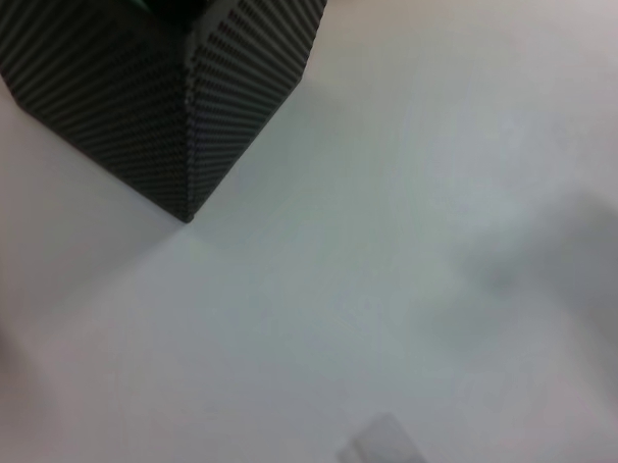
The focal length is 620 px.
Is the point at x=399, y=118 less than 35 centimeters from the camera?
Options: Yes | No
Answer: Yes
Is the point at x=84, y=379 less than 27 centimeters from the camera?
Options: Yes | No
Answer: Yes
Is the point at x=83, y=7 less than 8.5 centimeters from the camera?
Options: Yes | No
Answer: No
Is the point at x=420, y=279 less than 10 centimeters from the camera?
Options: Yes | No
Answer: No
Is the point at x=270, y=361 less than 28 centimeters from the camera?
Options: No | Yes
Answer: Yes
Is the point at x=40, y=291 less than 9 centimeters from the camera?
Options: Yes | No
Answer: No
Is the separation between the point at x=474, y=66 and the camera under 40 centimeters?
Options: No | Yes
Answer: Yes
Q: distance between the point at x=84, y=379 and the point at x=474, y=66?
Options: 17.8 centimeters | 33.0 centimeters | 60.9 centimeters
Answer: 17.8 centimeters
